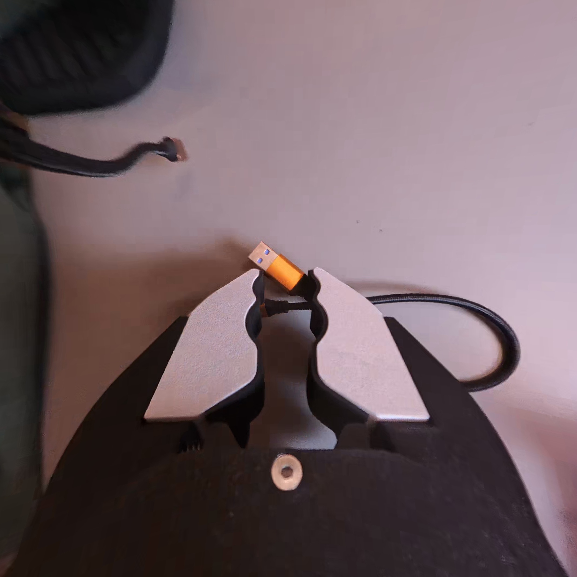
<question>For this photo, is the point at column 117, row 0 or the point at column 503, row 289 closer to the camera?</question>
<answer>The point at column 503, row 289</answer>
<question>Using depth, how far is the point at column 530, row 2 from the point at column 117, row 0?</question>
<answer>11.1 inches</answer>
<question>Of the two, the point at column 53, row 187 and the point at column 369, row 203, which is closest to the camera?</question>
<answer>The point at column 369, row 203</answer>
<question>I want to know how far the point at column 425, row 227 is from the camera.</question>
<answer>5.7 inches</answer>
<question>how far is the point at column 369, row 203 from the point at column 503, row 289 in real life</question>
<answer>3.2 inches</answer>
<question>What is the depth value of the point at column 530, row 2?</question>
<answer>5.7 inches</answer>
<question>depth from camera for the point at column 400, row 295</question>
<answer>5.5 inches</answer>
